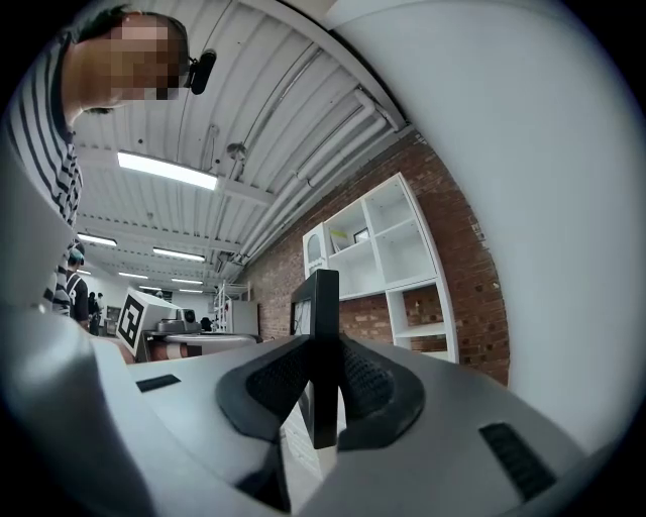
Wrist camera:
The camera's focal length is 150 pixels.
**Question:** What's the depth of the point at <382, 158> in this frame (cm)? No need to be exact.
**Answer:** It's about 126 cm away.

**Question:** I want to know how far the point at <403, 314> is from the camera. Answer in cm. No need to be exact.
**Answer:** It's 85 cm away.

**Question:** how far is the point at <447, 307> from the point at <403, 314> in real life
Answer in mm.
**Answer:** 324 mm

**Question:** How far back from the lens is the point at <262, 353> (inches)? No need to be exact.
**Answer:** Looks like 3 in.

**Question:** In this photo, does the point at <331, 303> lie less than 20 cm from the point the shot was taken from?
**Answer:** Yes.

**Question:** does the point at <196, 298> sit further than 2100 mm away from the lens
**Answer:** Yes.

